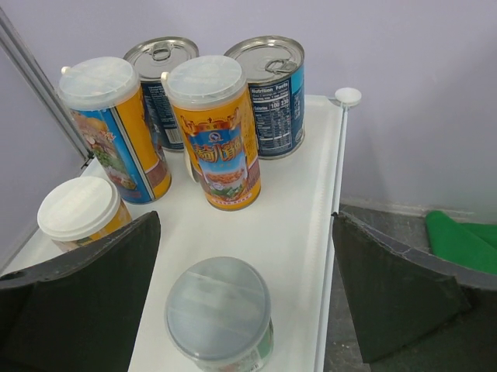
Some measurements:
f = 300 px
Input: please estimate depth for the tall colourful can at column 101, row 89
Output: 24.1 centimeters
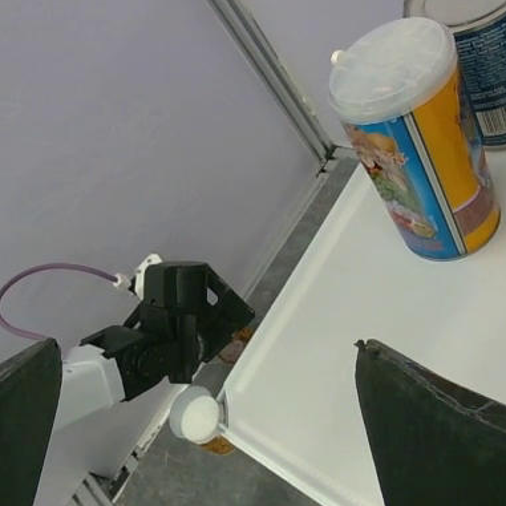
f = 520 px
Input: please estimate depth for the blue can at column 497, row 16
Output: 28.3 centimeters
